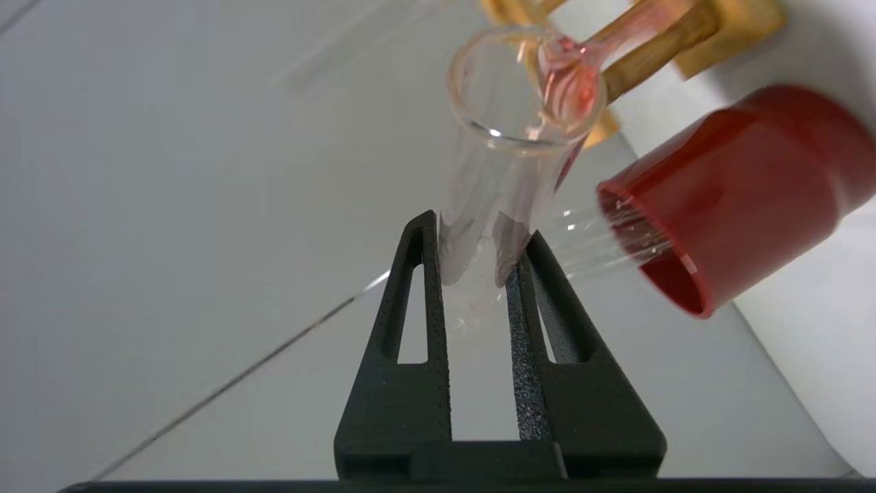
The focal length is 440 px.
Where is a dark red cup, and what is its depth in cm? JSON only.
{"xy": [725, 184], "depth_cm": 18.0}
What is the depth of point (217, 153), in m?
0.42
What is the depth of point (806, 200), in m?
0.18
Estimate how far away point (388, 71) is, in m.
0.40
